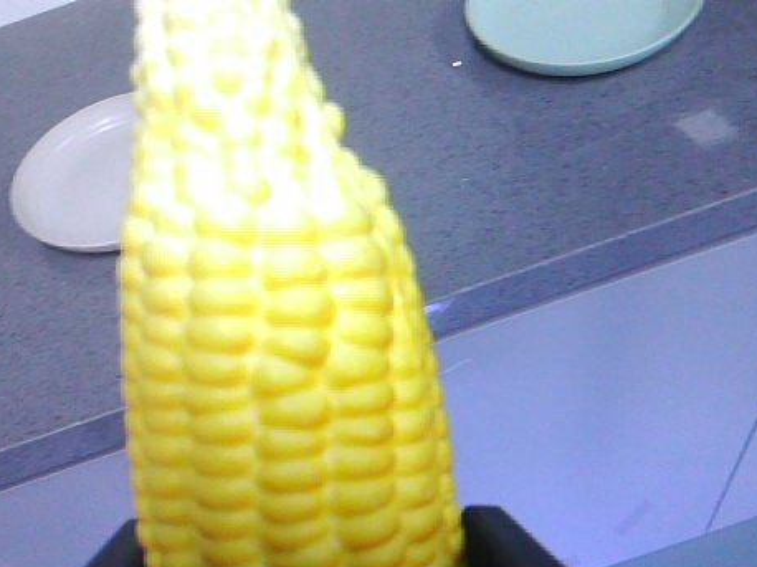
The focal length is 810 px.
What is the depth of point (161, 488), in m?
0.095
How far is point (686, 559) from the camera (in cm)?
116.7
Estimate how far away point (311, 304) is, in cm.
9.0
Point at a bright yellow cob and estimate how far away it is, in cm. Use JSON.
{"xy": [276, 414], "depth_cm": 8.9}
